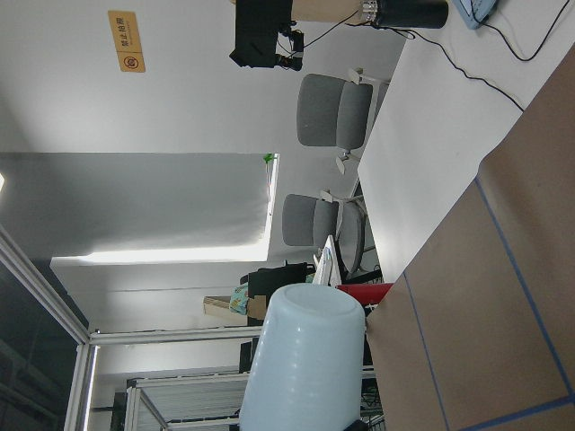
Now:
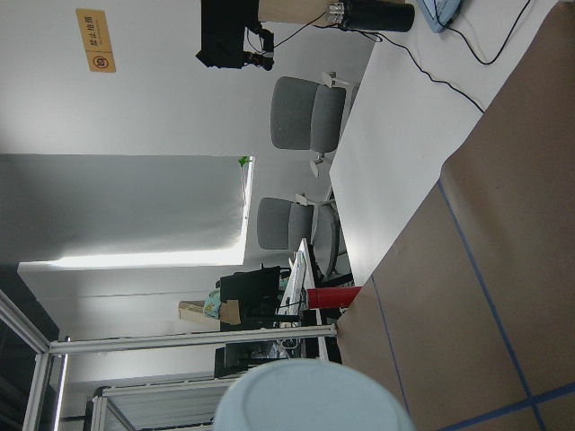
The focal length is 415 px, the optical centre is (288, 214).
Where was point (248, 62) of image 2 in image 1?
[277, 64]
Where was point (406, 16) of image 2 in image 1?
[440, 13]
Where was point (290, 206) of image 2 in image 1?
[315, 202]
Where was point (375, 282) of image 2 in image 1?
[407, 278]
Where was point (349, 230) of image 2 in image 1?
[378, 227]
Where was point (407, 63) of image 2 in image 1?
[440, 60]
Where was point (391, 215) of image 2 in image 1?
[422, 213]
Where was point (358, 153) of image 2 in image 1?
[388, 150]
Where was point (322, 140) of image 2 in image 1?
[348, 137]
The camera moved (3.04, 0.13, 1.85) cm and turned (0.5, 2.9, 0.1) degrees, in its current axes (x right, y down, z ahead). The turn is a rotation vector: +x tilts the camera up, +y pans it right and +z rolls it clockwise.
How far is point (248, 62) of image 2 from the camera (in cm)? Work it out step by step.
Match in image 1: (277, 64)
Lens distortion: small
With the camera's turn undone = (277, 64) rotated by (-0.5, -2.9, -0.1) degrees = (256, 68)
Shift in x = 256 - 248 = 8 px, too small to triangulate
Depth ≈ 123.7 cm
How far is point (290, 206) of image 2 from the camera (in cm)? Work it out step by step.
Match in image 1: (315, 202)
Lens distortion: small
With the camera's turn undone = (315, 202) rotated by (-0.5, -2.9, -0.1) degrees = (294, 206)
Shift in x = 294 - 290 = 4 px, too small to triangulate
Depth ≈ 324.6 cm
